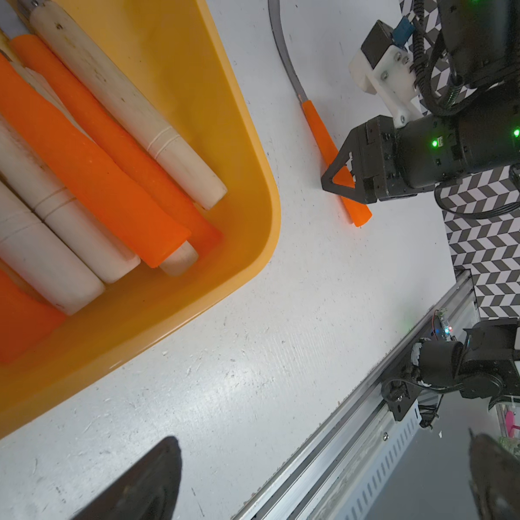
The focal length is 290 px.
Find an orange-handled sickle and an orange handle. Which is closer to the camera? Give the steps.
Orange-handled sickle: pixel (99, 125), depth ≈ 17.3 cm
Orange handle: pixel (91, 174), depth ≈ 15.0 cm
Depths: 15.0 < 17.3
Closer: orange handle
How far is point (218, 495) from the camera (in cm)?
23.3
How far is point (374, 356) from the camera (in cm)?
40.0
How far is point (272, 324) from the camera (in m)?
0.283
